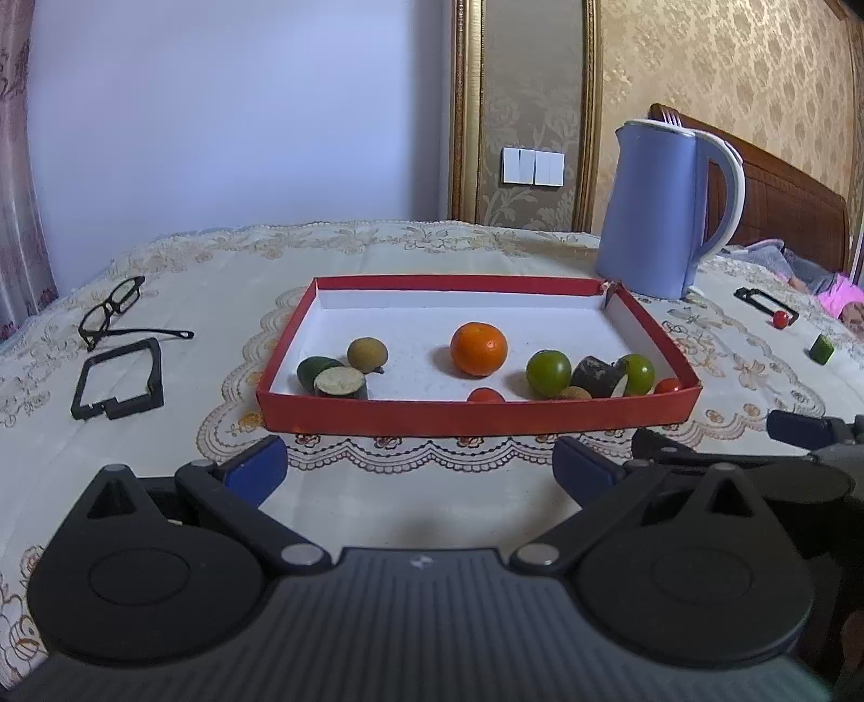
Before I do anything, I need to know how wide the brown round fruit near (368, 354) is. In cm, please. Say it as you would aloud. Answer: Three centimetres
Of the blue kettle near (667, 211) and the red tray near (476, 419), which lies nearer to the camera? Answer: The red tray
